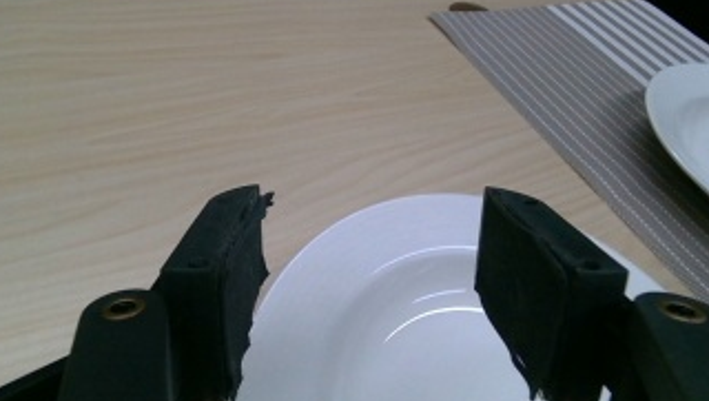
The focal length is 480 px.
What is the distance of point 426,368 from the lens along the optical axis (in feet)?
0.70

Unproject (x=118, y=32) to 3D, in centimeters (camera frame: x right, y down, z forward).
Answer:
(-17.4, -12.4, 34.4)

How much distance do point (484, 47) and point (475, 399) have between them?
31.7 cm

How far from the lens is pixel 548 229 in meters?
0.09

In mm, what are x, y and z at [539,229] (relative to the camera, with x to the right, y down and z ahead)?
(32, 5, 85)

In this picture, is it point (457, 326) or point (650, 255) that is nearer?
point (457, 326)

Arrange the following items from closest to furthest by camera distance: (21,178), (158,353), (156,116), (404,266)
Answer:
1. (158,353)
2. (404,266)
3. (21,178)
4. (156,116)

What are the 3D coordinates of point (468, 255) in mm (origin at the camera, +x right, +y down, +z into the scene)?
(54, 26, 232)

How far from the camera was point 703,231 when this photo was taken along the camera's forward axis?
32.9cm

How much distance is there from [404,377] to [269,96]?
0.686 ft

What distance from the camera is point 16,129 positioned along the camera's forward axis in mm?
269

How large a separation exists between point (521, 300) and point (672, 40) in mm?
555

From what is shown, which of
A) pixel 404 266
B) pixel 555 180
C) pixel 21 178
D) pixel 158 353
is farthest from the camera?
pixel 555 180

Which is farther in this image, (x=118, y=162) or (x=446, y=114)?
(x=446, y=114)

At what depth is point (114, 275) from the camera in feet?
0.74

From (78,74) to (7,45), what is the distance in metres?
0.06

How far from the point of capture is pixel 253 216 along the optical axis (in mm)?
92

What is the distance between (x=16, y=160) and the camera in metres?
0.26

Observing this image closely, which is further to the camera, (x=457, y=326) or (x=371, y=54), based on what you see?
(x=371, y=54)

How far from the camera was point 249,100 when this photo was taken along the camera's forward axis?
0.33 metres

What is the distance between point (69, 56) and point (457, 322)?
0.30 meters

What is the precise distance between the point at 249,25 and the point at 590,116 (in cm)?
28.2

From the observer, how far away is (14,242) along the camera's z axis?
0.23m
